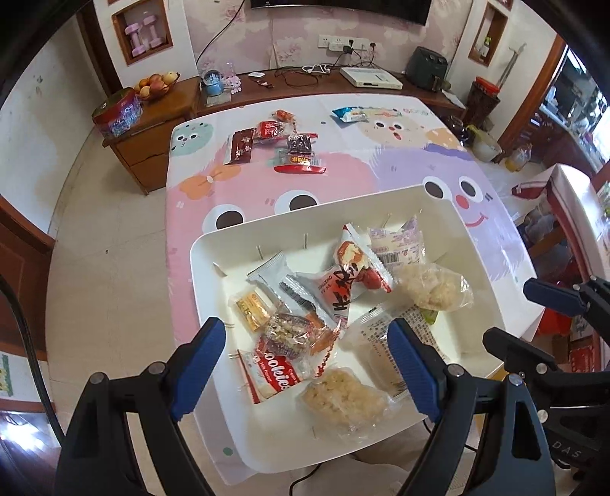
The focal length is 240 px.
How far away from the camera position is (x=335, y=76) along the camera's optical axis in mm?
1074

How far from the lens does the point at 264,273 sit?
0.949 ft

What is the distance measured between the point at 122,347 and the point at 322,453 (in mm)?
1130

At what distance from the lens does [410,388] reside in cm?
7.9

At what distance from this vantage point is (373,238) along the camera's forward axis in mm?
272

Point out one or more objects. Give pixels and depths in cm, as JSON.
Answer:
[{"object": "twist-wrapped nut bar", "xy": [293, 330], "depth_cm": 23.2}, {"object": "grey sachet", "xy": [278, 275], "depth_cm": 28.6}, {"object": "red-and-white date packet", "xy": [351, 275], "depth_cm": 23.2}, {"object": "cartoon-printed tablecloth", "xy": [343, 176], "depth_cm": 36.8}, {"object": "blue packet", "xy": [349, 114], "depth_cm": 40.7}, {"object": "white bin", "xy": [244, 431], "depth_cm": 17.8}]

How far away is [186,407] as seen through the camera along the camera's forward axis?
0.065 meters

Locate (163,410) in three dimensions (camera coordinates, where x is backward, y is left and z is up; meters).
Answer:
(-0.052, 0.043, -0.047)

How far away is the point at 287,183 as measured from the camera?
0.359 meters

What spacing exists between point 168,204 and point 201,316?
245 millimetres

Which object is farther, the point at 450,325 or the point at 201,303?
the point at 450,325

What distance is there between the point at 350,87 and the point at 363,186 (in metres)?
1.071

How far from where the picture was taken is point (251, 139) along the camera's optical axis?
1.251 feet

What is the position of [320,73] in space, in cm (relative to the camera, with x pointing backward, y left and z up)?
(-108.0, -10.2, 110.8)

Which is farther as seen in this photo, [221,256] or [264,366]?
[221,256]

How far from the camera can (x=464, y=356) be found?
253mm

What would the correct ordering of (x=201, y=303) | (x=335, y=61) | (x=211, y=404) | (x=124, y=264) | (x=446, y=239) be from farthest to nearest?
(x=335, y=61) > (x=124, y=264) > (x=446, y=239) > (x=211, y=404) > (x=201, y=303)

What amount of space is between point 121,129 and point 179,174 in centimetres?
79.3
